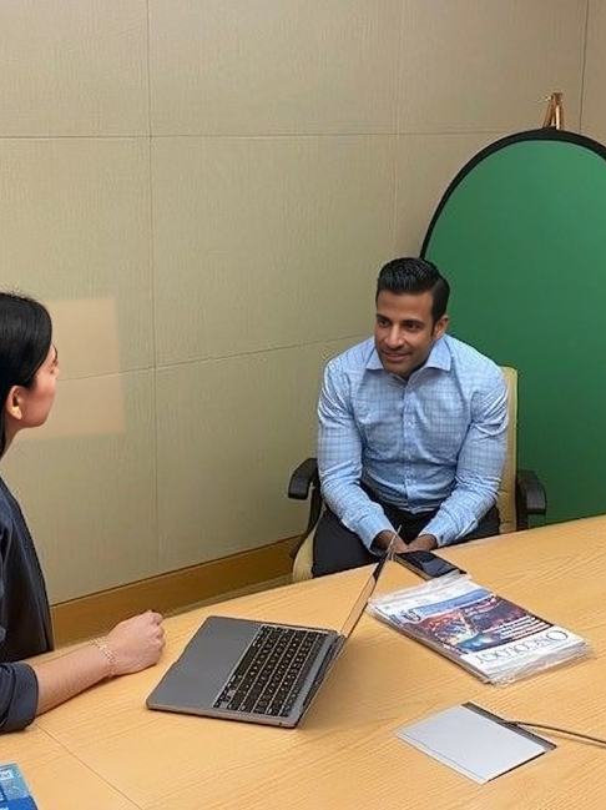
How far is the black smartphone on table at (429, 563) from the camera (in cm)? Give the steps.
Edges: (395, 555), (465, 574)
Physical span ~ 13.6 cm
Span in pixels = sqrt((465 - 395)**2 + (574 - 555)**2) = 73 px
Focal length ~ 1120 px
Distance from the camera = focal length * physical span / span in pixels = 1120 * 13.6 / 73 = 208.7 cm
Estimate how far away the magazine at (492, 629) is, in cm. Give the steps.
Edges: (368, 609), (588, 650)
Physical span ~ 36.5 cm
Span in pixels = sqrt((588 - 368)**2 + (650 - 609)**2) = 224 px
Distance from the camera = focal length * physical span / span in pixels = 1120 * 36.5 / 224 = 182.5 cm
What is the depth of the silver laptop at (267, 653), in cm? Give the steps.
Edges: (147, 707), (391, 555)
Physical span ~ 42.5 cm
Span in pixels = sqrt((391 - 147)**2 + (707 - 555)**2) = 287 px
Distance from the camera = focal length * physical span / span in pixels = 1120 * 42.5 / 287 = 165.9 cm
